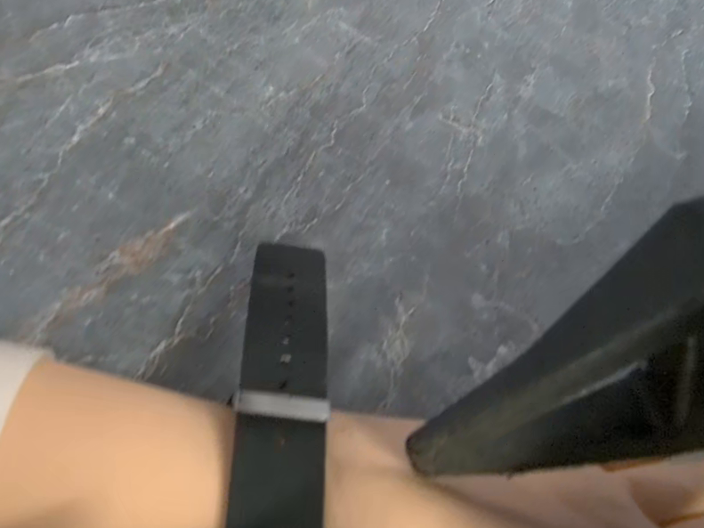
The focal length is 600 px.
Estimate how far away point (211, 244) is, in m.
0.211
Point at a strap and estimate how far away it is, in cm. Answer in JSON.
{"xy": [283, 467], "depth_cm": 11.9}
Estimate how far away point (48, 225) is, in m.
0.201
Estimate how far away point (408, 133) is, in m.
0.262
